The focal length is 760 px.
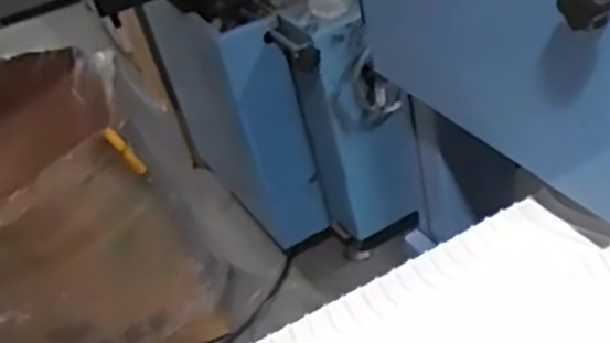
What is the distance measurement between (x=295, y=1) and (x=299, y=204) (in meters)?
0.593

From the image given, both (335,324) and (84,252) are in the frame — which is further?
(84,252)

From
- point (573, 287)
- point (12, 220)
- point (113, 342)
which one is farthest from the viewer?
point (113, 342)

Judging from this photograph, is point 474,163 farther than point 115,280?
No

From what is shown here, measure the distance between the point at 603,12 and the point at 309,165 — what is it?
60.33 inches

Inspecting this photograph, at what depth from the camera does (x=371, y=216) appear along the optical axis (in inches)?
78.41

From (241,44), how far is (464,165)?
0.973m

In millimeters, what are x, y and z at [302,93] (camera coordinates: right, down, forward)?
(2, -179, 1809)

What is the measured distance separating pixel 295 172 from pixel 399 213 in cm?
30.6

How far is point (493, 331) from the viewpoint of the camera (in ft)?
2.225

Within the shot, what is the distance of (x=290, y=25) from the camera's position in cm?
176.1

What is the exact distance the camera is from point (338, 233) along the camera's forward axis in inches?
82.87

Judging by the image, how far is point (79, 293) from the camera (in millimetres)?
1682

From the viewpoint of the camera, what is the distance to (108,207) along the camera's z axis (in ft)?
5.428

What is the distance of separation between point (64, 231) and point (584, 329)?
3.986 ft

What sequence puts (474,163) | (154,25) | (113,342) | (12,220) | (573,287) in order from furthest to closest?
1. (154,25)
2. (113,342)
3. (12,220)
4. (474,163)
5. (573,287)

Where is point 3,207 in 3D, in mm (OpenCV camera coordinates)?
(-543, 72, 1540)

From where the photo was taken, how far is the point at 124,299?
1.736 m

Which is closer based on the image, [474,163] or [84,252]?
[474,163]

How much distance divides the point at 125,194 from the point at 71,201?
0.104 meters

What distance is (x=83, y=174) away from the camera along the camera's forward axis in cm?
160.4

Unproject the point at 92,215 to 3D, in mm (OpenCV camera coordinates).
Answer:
(-417, 93, 1643)

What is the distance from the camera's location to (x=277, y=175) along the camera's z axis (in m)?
2.097
